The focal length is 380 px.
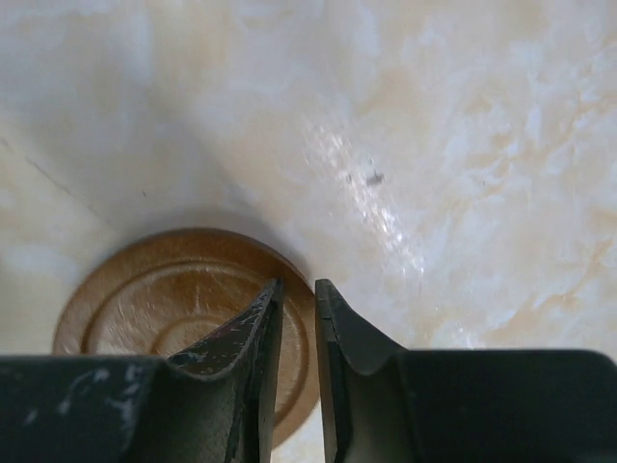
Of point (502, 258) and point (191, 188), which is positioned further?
point (502, 258)

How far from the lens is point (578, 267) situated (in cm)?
18.4

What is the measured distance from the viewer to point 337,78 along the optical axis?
14.4 cm

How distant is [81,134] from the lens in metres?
0.14

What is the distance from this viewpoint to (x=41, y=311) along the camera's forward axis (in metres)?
0.15

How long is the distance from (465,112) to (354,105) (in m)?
0.05

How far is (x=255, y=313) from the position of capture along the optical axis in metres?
0.10

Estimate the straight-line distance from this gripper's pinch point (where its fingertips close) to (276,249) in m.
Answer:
0.02

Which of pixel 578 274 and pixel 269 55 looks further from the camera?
pixel 578 274

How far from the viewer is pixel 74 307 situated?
0.481 ft

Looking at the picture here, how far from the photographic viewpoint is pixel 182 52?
134mm

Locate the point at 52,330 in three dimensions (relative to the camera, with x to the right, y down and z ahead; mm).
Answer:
(-103, 38, 150)

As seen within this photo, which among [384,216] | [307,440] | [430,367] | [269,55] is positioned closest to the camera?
[430,367]

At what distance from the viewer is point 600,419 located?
31 millimetres

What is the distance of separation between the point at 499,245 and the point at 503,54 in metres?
0.08

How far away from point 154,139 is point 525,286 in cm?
17.9

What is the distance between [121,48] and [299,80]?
0.06 meters

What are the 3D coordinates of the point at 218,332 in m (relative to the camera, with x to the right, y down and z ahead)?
(-0.022, 0.024, 0.092)

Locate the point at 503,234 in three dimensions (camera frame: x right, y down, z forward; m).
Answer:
(0.090, 0.000, 0.173)

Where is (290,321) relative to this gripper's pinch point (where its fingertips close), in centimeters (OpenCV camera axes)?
(-0.4, 1.6, 1.0)

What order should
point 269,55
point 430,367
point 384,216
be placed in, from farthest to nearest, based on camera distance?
point 384,216, point 269,55, point 430,367

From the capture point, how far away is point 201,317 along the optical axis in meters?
0.15

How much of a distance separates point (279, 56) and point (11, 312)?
14.3 cm

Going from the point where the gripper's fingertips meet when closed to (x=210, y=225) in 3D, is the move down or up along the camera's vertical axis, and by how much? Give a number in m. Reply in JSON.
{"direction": "up", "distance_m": 0.024}

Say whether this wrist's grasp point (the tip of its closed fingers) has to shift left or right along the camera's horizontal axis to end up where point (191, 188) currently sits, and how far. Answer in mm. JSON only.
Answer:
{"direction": "left", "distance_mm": 41}

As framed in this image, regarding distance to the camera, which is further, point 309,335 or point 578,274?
point 578,274

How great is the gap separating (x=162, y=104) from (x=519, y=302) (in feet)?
0.60
